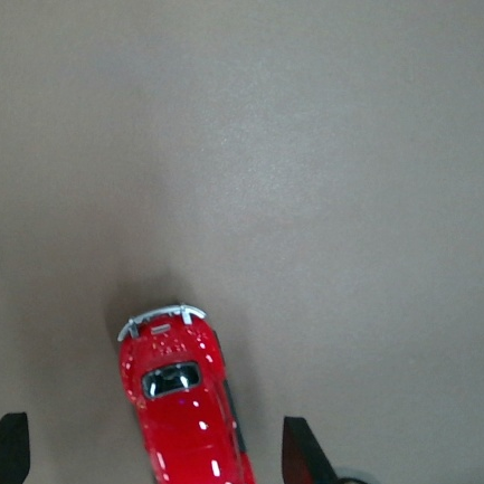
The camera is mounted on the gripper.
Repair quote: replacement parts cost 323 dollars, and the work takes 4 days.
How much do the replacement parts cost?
The replacement parts cost 323 dollars.
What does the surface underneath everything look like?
A plain, smooth greyish-beige surface
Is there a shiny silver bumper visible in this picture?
Yes, there is.
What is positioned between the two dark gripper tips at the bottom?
A red toy car
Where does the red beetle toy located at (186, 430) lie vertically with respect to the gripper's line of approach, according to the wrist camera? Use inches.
The red beetle toy located at (186, 430) is 0.3 in down.
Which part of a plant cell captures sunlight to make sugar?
The chloroplast
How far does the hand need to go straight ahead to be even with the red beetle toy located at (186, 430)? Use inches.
About 0.4 in along the axis.
